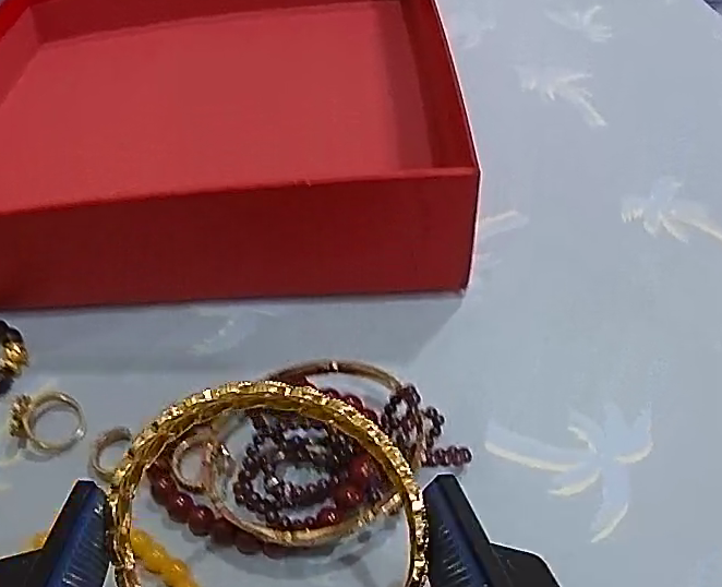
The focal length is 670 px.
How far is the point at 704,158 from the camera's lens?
273 millimetres

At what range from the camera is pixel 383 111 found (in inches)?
11.80

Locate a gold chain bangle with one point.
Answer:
[263,426]

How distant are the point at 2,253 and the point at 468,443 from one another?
0.534ft

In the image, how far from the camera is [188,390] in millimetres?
206

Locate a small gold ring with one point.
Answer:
(45, 420)

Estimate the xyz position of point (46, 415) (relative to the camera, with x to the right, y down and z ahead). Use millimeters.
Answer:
(-102, 40, 202)

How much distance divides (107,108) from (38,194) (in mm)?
69

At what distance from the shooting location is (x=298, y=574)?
167mm

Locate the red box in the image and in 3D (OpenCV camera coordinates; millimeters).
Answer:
[155, 163], at (-89, -58, 284)

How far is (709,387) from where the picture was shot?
0.650 ft

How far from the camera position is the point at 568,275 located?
0.231 metres

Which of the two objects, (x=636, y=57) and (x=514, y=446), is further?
(x=636, y=57)

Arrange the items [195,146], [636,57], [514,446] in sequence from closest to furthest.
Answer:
[514,446]
[195,146]
[636,57]

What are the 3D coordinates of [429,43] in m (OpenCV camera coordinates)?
(0.032, -0.110, 0.284)

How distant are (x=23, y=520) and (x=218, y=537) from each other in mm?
62

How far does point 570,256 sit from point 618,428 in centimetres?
7.0

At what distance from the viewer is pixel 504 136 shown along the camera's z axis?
0.937ft

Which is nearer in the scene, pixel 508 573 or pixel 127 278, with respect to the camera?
pixel 508 573

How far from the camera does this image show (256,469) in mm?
184
